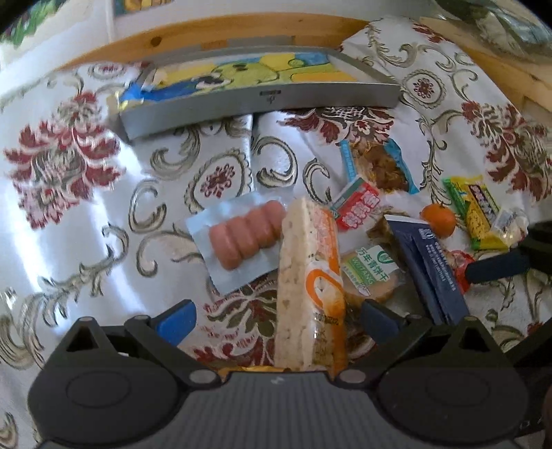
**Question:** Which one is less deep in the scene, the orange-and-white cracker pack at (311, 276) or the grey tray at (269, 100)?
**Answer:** The orange-and-white cracker pack.

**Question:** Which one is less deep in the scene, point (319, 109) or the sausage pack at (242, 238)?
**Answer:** The sausage pack at (242, 238).

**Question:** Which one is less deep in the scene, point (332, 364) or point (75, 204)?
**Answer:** Point (332, 364).

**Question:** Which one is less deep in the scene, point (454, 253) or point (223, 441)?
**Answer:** Point (223, 441).

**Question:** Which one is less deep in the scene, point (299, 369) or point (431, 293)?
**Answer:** Point (299, 369).

